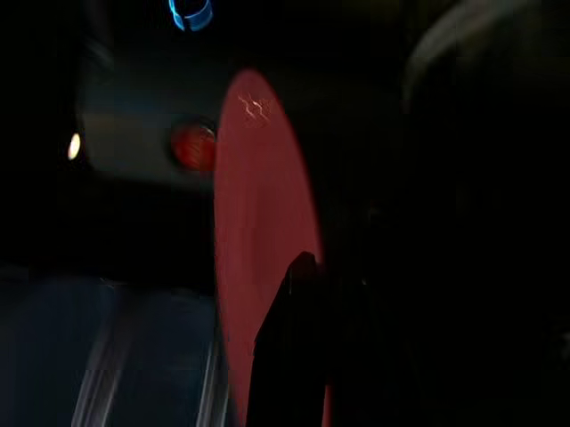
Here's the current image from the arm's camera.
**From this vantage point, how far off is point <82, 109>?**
Roughly 255 mm from the viewpoint.

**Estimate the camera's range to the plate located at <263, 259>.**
It's about 200 mm away.

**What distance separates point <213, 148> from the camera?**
Around 266 mm.

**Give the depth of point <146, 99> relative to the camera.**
The depth is 254 mm.

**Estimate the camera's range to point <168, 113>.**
The depth is 257 mm.

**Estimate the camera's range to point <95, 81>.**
The camera is 249 mm from point <95, 81>.

